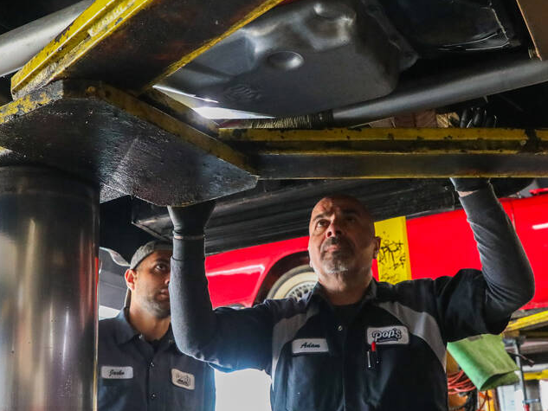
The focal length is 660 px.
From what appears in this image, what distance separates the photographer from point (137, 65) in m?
0.81

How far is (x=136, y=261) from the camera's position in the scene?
213 centimetres

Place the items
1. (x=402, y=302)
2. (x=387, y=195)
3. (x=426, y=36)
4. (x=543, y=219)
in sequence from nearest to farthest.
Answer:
(x=426, y=36) → (x=402, y=302) → (x=387, y=195) → (x=543, y=219)

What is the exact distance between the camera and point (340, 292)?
1.61m

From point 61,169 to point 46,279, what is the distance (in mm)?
174

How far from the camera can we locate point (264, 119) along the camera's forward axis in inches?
56.0

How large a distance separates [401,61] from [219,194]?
50cm

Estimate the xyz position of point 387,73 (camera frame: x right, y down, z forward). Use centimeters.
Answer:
(22, -25, 129)

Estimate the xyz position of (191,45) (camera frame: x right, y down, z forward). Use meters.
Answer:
(-0.10, -0.19, 0.79)

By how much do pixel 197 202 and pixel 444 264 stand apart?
2.57 m

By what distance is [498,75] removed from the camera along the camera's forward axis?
134 centimetres

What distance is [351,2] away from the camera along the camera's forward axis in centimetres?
114

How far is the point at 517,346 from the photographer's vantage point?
4247 millimetres

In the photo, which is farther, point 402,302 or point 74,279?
point 402,302

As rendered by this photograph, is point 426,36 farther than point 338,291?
No

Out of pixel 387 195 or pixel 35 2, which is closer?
pixel 35 2

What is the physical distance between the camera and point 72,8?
3.91 ft

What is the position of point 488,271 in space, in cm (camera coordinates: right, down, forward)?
(47, 15, 145)

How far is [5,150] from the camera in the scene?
1.01 metres

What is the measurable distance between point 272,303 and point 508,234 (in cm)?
61

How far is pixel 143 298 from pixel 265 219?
521mm

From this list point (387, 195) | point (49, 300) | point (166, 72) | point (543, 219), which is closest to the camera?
point (166, 72)

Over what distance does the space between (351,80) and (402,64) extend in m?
0.17
